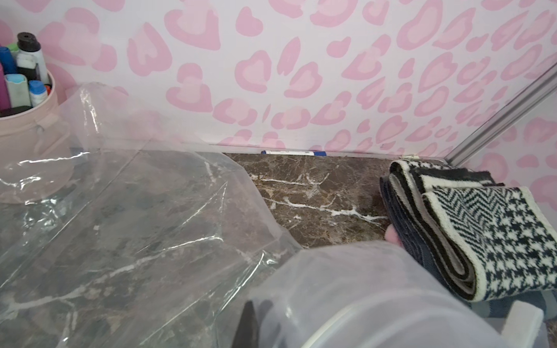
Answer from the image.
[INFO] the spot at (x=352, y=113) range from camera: 51.4 cm
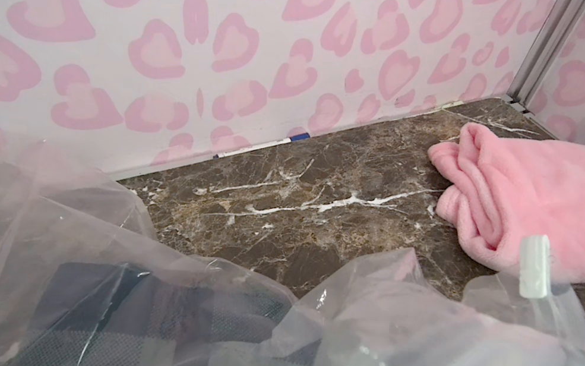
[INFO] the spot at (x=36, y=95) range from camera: 41.4 cm
